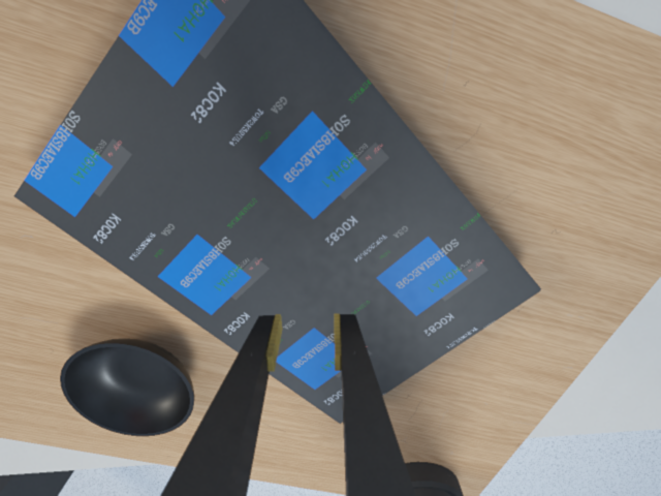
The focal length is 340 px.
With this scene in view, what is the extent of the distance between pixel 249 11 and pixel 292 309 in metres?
0.153

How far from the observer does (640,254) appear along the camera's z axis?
0.224 m

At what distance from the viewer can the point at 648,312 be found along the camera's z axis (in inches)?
9.64

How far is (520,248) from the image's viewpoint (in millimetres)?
221

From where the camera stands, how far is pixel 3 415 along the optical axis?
28.2 cm

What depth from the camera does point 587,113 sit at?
185 mm

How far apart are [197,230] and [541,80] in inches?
7.89

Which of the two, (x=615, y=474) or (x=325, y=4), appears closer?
(x=325, y=4)

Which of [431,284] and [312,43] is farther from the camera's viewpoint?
[431,284]

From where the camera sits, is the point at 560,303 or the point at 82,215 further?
the point at 560,303

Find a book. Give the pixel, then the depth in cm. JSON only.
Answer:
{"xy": [272, 193], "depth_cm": 17.7}

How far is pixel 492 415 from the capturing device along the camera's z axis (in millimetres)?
289

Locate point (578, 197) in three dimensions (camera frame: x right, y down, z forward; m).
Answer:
(0.151, -0.031, 0.206)

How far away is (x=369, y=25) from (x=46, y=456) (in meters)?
0.430

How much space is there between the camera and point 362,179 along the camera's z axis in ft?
0.572

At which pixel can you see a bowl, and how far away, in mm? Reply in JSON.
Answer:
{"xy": [128, 386], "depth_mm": 264}

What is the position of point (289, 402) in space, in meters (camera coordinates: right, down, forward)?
(-0.034, 0.128, 0.279)

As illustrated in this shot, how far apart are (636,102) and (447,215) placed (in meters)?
0.119

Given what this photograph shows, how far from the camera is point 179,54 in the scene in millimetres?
149
